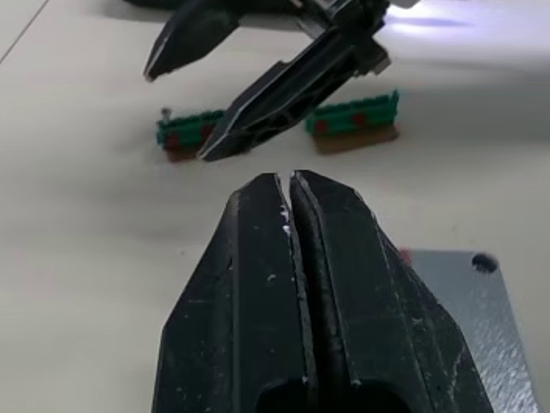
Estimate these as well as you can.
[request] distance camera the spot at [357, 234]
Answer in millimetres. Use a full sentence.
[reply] From the viewpoint of this photo, the spot at [357, 234] is 75 mm away.
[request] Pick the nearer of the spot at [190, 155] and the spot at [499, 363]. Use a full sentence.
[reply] Between the spot at [190, 155] and the spot at [499, 363], the one that comes first in depth is the spot at [499, 363].
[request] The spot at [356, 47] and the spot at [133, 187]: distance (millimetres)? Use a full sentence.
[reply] In the real scene, the spot at [356, 47] and the spot at [133, 187] are separated by 126 mm, point to point.
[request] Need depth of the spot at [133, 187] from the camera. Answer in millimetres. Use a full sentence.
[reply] The camera sees the spot at [133, 187] at a depth of 294 mm.
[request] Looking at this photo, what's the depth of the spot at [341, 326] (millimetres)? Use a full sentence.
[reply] The spot at [341, 326] lies at roughly 64 mm from the camera.
